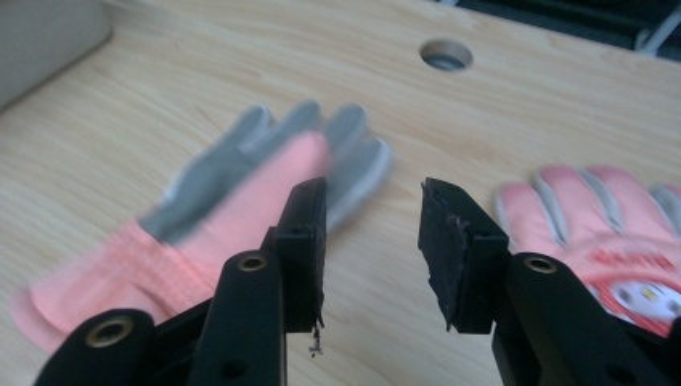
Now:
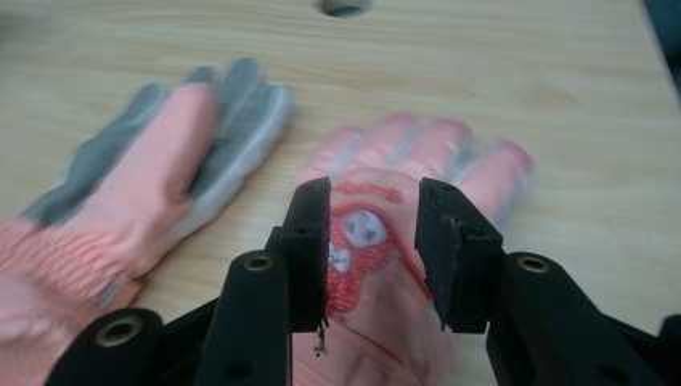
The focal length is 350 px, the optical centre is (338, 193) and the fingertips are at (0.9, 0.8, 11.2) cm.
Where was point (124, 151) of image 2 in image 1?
[240, 183]
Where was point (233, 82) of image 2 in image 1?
[341, 127]
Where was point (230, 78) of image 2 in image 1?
[338, 121]
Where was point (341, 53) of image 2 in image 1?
[437, 110]
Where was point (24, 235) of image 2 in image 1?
[144, 247]
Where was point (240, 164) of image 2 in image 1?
[340, 215]
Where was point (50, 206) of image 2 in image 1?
[166, 225]
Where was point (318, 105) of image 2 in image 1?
[411, 161]
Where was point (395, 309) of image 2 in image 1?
out of view
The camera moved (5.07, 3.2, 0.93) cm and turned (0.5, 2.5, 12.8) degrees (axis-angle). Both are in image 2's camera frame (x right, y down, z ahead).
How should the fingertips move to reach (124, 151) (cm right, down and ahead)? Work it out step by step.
Match in image 1: (240, 183)
Lens distortion: small
Without the rotation = (240, 183) rotated by (-0.5, -2.5, -12.8) degrees = (224, 210)
Shift in x = 224 - 124 = 100 px
Pixels from centre = 224 - 338 = -114 px
Depth = (focal length * move right - pixels from centre * move ahead) / shift = (350 * 5.07 - (-114) * 0.93) / 100 = (1774.5 - (-106.02)) / 100 = 1880.52 / 100 = 18.8 cm
Right of the camera = (x - centre x) * depth / focal length = (124 - 338) * 18.8 / 350 = -11.5 cm
Down from the camera = (y - centre y) * depth / focal length = (151 - 193) * 18.8 / 350 = -2.3 cm
From the fingertips = (right, down, depth) - fingertips = (-11.5, -2.3, 18.8) - (0.9, 0.8, 11.2) = (-12.4, -3.1, 7.6) cm
Between the fingers? no
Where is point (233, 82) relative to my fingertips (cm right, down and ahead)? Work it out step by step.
Match in image 1: (341, 127)
Lens distortion: small
Without the rotation = (341, 127) rotated by (-0.5, -2.5, -12.8) degrees = (311, 133)
Shift in x = 311 - 233 = 78 px
Pixels from centre = 311 - 338 = -27 px
Depth = (focal length * move right - pixels from centre * move ahead) / shift = (350 * 5.07 - (-27) * 0.93) / 78 = (1774.5 - (-25.11)) / 78 = 1799.61 / 78 = 23.1 cm
Right of the camera = (x - centre x) * depth / focal length = (233 - 338) * 23.1 / 350 = -6.9 cm
Down from the camera = (y - centre y) * depth / focal length = (82 - 193) * 23.1 / 350 = -7.3 cm
From the fingertips = (right, down, depth) - fingertips = (-6.9, -7.3, 23.1) - (0.9, 0.8, 11.2) = (-7.8, -8.1, 11.9) cm
Between the fingers? no
